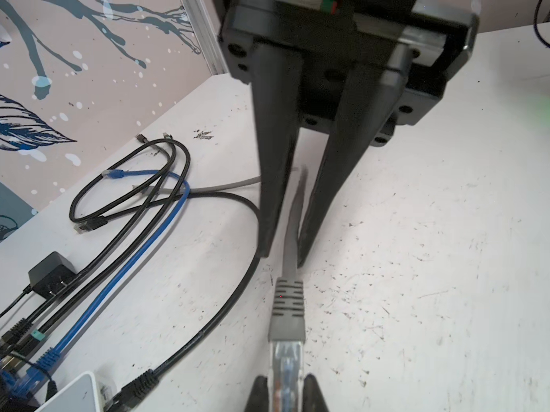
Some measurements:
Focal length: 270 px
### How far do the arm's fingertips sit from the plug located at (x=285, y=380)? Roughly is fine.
0.01 m

